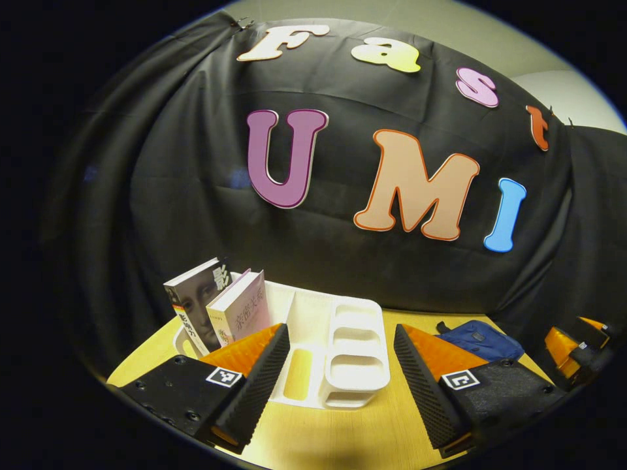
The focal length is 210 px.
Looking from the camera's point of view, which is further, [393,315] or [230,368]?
[393,315]

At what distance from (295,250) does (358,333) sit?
360 mm

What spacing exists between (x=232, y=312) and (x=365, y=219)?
0.414 meters

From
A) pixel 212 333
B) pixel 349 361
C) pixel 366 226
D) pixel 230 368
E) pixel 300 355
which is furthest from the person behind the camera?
pixel 366 226

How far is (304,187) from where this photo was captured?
51.2cm

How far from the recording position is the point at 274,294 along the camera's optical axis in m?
0.416

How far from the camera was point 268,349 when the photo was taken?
10.5cm

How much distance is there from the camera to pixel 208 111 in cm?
44.3

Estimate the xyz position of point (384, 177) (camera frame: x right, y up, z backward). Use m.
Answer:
(0.175, 0.169, -0.490)

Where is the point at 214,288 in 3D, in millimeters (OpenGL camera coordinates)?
(-192, -113, -356)

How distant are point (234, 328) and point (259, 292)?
11.7 centimetres

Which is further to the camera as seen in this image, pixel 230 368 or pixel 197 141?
pixel 197 141

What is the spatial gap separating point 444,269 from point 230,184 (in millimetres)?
723

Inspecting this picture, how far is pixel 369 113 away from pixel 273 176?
0.307 m

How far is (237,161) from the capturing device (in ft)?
1.698

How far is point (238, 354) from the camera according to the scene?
96 mm

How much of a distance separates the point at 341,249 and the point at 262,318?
314 millimetres

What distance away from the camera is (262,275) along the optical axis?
390mm

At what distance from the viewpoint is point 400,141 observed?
1.476 ft

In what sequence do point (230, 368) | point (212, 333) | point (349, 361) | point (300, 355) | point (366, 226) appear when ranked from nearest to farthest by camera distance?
1. point (230, 368)
2. point (349, 361)
3. point (212, 333)
4. point (300, 355)
5. point (366, 226)

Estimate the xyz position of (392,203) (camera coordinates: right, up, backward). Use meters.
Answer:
(0.205, 0.094, -0.515)

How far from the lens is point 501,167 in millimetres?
422

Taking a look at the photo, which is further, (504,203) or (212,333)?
(504,203)
